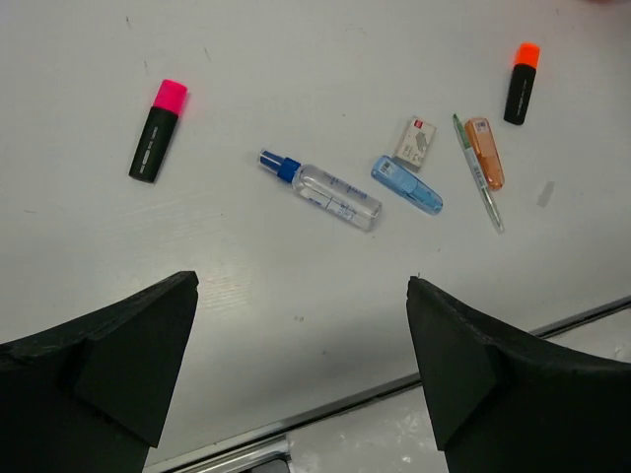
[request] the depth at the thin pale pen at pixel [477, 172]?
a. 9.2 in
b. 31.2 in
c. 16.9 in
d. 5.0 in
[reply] c
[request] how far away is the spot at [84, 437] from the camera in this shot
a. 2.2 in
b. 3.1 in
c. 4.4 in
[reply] b
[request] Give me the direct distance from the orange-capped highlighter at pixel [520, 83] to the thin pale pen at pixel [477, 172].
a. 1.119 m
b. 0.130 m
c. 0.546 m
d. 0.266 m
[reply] b
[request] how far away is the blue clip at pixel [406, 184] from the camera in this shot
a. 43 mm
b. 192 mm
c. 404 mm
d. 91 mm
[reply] c
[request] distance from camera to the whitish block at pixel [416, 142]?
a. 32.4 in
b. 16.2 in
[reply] b
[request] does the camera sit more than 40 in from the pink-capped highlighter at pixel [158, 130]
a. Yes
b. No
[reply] b
